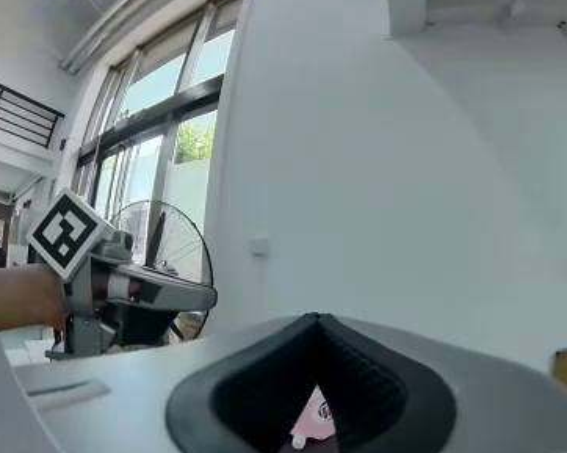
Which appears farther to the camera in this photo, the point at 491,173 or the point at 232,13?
the point at 232,13

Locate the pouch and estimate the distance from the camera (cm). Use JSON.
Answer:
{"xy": [312, 417], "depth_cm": 37.7}

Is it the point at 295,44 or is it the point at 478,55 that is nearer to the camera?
the point at 478,55

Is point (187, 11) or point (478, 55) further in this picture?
point (187, 11)

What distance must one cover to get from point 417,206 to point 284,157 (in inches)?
26.93

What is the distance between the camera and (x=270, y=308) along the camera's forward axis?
1132 mm

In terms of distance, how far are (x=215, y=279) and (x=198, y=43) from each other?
8.487ft

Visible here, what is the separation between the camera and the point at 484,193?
74.2cm

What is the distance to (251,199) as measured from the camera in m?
1.243

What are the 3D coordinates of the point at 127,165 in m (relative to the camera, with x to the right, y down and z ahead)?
(-1.768, -0.641, 2.430)

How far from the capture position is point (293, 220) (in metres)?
1.121

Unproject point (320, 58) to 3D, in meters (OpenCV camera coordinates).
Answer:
(0.188, -0.957, 1.151)

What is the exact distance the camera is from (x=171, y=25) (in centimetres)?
268.7

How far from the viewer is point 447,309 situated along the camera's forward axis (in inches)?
30.62

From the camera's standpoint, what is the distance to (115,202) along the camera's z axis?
2402 millimetres

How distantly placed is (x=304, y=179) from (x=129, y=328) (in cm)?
99.2

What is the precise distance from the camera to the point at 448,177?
32.12 inches

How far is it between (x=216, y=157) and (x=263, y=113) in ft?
1.255
